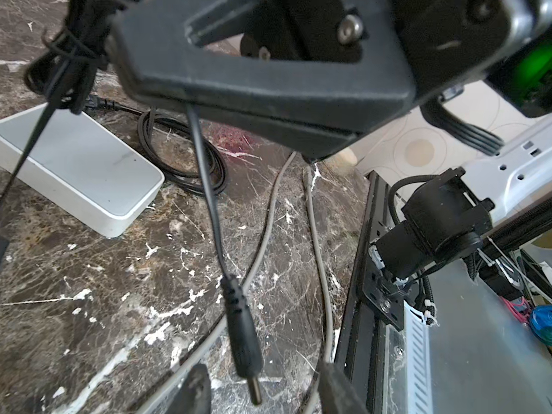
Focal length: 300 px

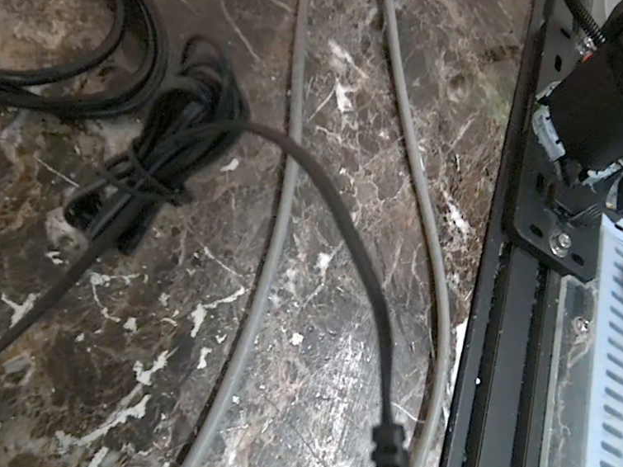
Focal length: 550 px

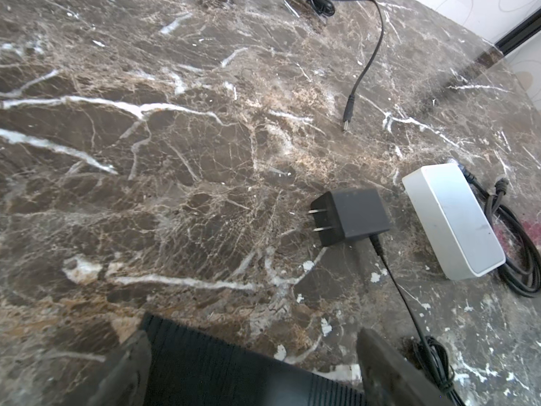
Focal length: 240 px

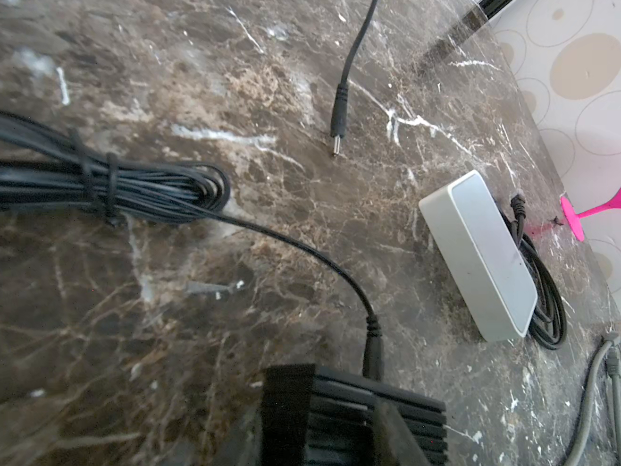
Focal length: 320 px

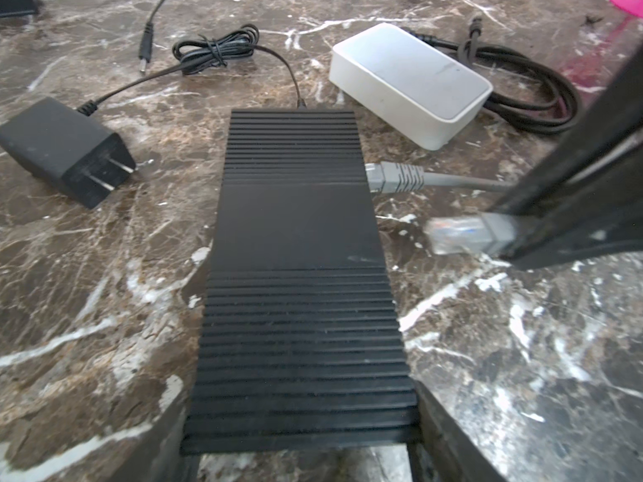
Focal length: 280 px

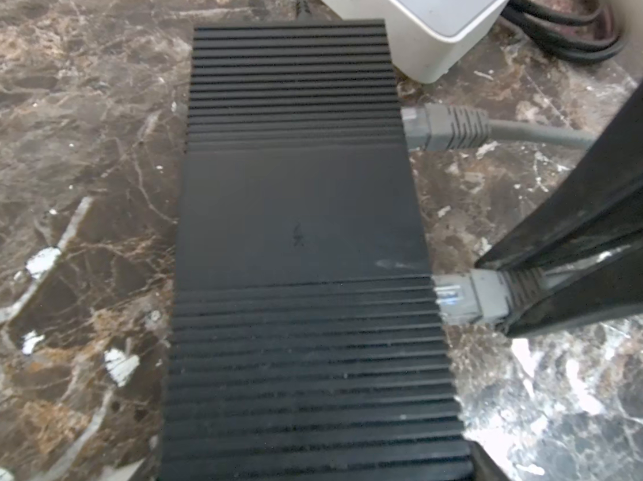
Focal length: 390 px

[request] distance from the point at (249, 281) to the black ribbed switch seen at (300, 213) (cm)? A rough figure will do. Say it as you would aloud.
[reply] two centimetres
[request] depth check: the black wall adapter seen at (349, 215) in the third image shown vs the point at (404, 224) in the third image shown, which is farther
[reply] the point at (404, 224) in the third image shown
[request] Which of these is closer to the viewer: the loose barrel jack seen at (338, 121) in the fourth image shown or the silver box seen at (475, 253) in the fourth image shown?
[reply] the loose barrel jack
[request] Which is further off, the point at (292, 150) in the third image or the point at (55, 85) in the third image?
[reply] the point at (292, 150) in the third image
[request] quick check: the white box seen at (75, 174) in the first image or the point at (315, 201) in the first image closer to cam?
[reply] the white box seen at (75, 174) in the first image
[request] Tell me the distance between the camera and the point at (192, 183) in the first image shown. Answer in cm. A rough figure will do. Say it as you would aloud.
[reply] thirty centimetres
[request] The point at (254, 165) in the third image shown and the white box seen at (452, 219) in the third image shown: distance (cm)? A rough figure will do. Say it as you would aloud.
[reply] nineteen centimetres
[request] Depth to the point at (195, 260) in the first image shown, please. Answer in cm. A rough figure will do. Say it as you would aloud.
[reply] twenty-five centimetres
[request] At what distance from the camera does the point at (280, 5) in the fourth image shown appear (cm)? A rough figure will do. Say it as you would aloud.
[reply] nineteen centimetres
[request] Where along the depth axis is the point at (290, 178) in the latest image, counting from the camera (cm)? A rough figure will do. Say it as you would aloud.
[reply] eleven centimetres
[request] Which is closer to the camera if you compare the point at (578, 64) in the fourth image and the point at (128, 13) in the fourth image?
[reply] the point at (128, 13) in the fourth image
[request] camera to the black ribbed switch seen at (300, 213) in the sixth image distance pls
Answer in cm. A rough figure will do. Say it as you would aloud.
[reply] ten centimetres
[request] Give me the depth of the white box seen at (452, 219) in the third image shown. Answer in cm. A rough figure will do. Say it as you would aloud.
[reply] twenty-four centimetres
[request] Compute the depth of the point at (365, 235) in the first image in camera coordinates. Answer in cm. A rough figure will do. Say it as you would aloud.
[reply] forty-nine centimetres
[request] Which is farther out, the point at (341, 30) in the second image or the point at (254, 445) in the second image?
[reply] the point at (341, 30) in the second image
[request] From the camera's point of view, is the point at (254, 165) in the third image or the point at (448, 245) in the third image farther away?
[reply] the point at (448, 245) in the third image
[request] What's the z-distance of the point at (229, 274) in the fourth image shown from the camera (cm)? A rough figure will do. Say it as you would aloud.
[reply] eleven centimetres
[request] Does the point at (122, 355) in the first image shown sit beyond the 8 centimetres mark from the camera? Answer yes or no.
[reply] yes
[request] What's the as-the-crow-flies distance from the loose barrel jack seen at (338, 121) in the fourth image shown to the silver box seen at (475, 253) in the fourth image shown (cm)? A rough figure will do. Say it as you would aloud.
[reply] eleven centimetres
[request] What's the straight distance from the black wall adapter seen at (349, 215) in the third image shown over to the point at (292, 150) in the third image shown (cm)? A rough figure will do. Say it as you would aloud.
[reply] seven centimetres
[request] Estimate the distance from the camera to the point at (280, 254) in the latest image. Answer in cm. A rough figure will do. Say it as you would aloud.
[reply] ten centimetres
